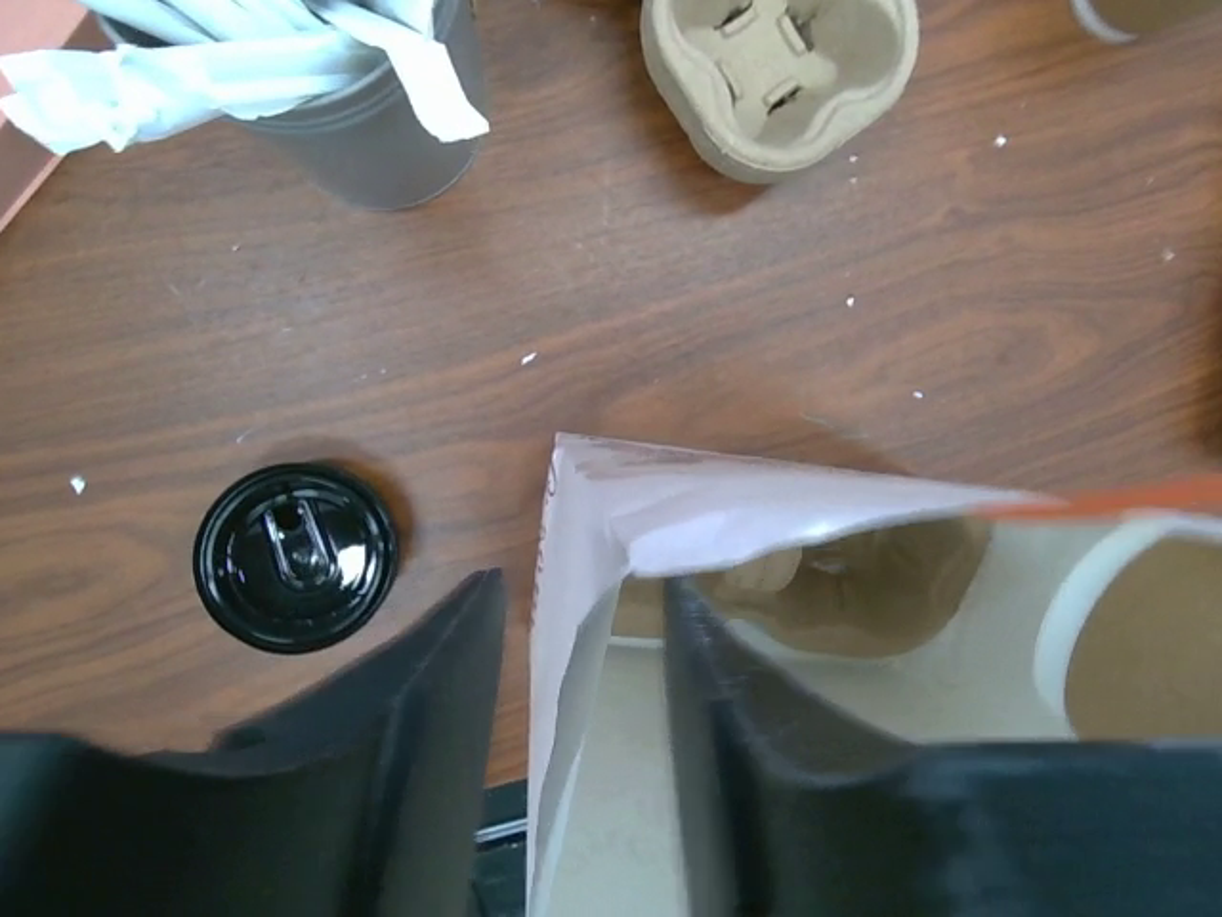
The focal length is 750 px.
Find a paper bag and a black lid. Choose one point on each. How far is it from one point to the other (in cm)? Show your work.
Paper bag: at (833, 600), depth ~ 39.2 cm
Black lid: at (294, 545), depth ~ 36.2 cm
Gap in the image plane ~ 27.3 cm
Depth gap = 39.2 - 36.2 = 3.0 cm
Total distance = sqrt(gap in the image plane**2 + depth gap**2) = sqrt(27.3**2 + 3.0**2) = 27.5 cm
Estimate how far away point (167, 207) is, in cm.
35.2
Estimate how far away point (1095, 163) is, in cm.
40.1
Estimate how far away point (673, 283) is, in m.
0.39
